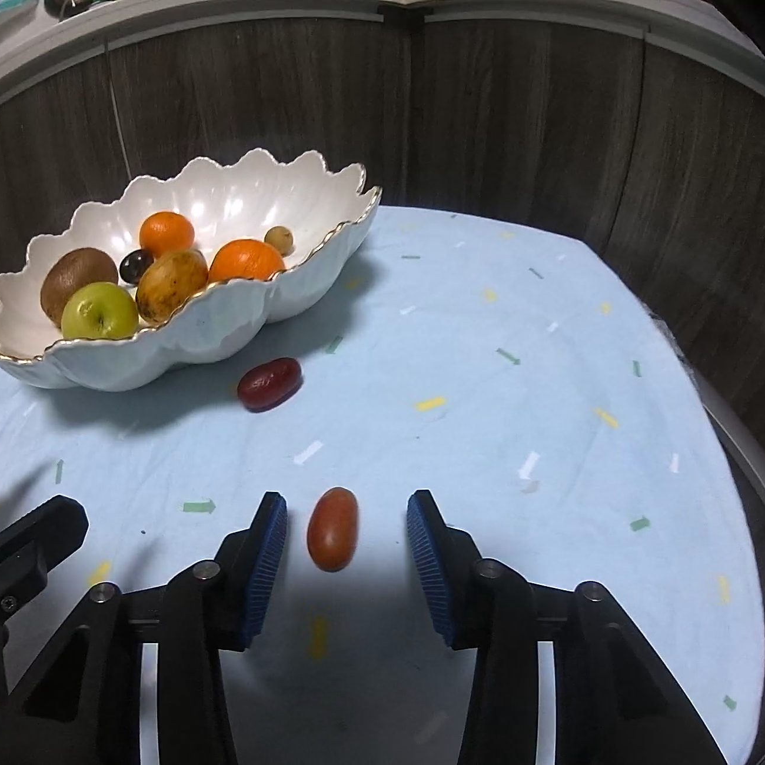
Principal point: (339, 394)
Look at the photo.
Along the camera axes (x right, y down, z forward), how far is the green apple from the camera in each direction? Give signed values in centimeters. (-13.1, -5.1, 15.7)
